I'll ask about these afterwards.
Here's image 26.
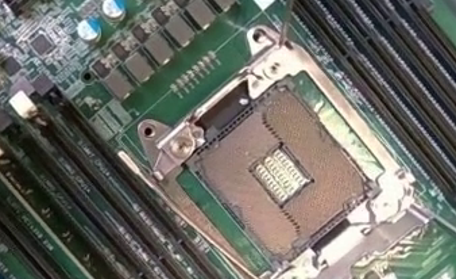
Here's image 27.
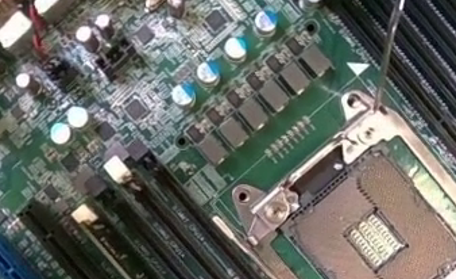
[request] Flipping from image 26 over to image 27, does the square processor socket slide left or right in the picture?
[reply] Right
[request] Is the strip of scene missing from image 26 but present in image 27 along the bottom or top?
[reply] Top
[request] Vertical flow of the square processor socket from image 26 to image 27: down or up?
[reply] Down
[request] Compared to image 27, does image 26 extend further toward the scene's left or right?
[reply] Right
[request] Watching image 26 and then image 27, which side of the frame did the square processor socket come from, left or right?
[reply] Left
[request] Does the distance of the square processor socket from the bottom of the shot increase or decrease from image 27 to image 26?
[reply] Increase
